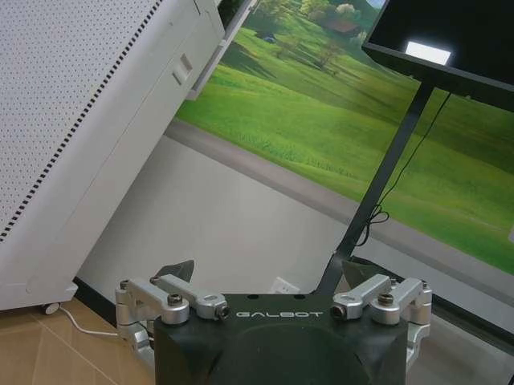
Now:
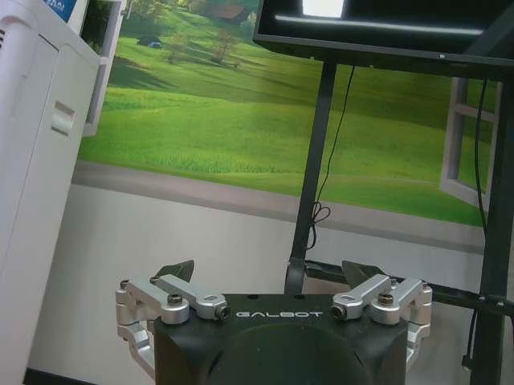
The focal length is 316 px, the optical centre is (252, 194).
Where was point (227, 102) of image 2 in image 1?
[317, 102]
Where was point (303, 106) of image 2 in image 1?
[387, 123]
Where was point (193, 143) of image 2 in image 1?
[276, 129]
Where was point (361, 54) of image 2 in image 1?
[461, 81]
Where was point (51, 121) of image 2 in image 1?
[174, 68]
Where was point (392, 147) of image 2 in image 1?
[466, 183]
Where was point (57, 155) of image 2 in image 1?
[167, 98]
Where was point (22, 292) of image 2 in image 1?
[103, 198]
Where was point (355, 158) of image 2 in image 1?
[425, 183]
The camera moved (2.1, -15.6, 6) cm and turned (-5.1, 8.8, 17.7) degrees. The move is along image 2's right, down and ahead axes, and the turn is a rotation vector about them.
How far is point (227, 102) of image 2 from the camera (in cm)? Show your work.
In image 1: (317, 102)
Lens distortion: small
Corrected for the turn = (317, 102) rotated by (5.1, -8.8, -17.7) degrees = (234, 64)
Parallax in y = 64 - 102 = -38 px
Pixels from centre = 64 - 194 = -130 px
Depth = (focal length * move down - pixels from centre * move ahead) / parallax = (316 * (-15.6) - (-130) * 6) / (-38) = (-4929.6 - (-780)) / (-38) = -4149.6 / (-38) = 109.2 cm
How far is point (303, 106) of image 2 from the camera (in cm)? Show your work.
In image 1: (387, 123)
Lens distortion: small
Corrected for the turn = (387, 123) rotated by (5.1, -8.8, -17.7) degrees = (305, 67)
Parallax in y = 67 - 106 = -39 px
Pixels from centre = 67 - 194 = -127 px
Depth = (focal length * move down - pixels from centre * move ahead) / parallax = (316 * (-15.6) - (-127) * 6) / (-39) = (-4929.6 - (-762)) / (-39) = -4167.6 / (-39) = 106.9 cm
